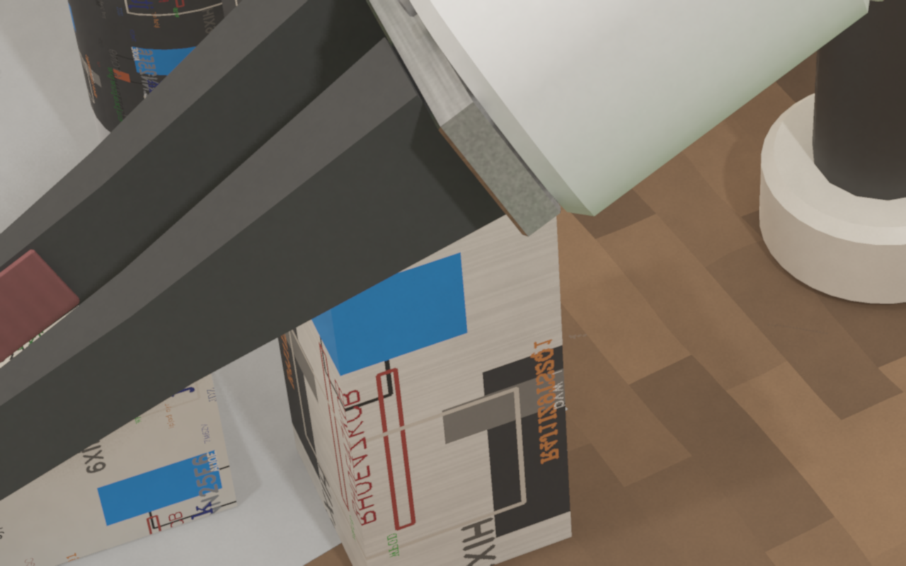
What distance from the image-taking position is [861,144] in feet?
2.611

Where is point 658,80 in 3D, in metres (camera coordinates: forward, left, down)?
(0.307, -0.025, -0.025)

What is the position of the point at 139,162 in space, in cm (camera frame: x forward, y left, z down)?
(36.6, 4.6, -1.8)

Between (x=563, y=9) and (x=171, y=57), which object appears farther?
(x=171, y=57)

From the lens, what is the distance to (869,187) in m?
0.808

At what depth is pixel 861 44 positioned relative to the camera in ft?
2.521

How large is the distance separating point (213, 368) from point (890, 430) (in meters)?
0.486

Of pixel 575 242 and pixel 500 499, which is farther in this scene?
pixel 575 242

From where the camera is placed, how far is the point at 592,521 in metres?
0.771

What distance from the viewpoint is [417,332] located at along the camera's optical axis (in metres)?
0.678

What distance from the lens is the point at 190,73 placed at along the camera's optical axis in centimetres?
37.3

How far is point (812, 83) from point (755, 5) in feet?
1.991

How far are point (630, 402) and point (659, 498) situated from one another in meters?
0.041

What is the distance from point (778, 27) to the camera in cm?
30.8

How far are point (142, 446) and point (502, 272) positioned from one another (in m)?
0.139

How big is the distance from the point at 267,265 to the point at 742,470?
1.550 feet

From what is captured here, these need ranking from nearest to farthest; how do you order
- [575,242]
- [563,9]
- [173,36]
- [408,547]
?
[563,9] < [408,547] < [173,36] < [575,242]

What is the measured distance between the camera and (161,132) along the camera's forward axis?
1.197 ft

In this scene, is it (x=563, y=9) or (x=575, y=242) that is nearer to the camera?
(x=563, y=9)

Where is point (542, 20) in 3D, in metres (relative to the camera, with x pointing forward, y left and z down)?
(0.305, -0.011, -0.032)

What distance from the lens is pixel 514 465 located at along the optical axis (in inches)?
28.81

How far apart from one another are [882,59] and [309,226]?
1.554ft

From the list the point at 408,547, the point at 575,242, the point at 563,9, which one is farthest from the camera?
the point at 575,242
